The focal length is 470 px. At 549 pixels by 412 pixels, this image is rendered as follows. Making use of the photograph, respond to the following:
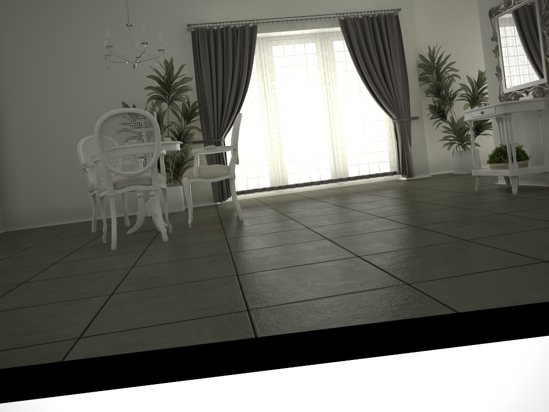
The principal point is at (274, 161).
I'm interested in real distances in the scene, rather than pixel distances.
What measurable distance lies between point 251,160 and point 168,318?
5.46m

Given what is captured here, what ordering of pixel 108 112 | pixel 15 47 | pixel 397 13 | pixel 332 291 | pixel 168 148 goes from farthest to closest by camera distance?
pixel 397 13, pixel 15 47, pixel 168 148, pixel 108 112, pixel 332 291

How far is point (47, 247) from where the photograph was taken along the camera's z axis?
430 centimetres

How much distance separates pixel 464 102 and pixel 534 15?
3.89 meters

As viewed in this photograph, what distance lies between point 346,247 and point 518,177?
7.52 ft

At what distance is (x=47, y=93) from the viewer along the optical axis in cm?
678

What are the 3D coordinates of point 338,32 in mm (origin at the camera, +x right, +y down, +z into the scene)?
(989, -1995, 7370)

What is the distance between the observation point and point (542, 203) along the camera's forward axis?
3.39 m

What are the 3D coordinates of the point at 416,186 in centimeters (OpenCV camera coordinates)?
(181, 32, 605)

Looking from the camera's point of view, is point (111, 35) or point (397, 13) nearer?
point (111, 35)

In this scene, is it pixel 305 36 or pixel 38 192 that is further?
pixel 305 36

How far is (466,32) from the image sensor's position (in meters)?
8.05

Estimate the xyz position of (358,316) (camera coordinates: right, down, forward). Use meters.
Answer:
(0.27, 0.50, 1.51)

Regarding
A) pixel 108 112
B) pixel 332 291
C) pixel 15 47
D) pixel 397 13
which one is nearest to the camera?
pixel 332 291

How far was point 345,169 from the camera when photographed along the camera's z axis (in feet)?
23.9

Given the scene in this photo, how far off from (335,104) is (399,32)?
4.93 ft

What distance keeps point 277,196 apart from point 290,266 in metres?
4.80

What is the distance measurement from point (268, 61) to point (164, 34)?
5.22ft

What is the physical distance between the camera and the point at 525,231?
98.8 inches

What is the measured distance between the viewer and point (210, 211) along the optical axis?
594 cm

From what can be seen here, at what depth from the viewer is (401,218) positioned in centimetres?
350

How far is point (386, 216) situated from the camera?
12.1 feet

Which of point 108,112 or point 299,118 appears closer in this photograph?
point 108,112
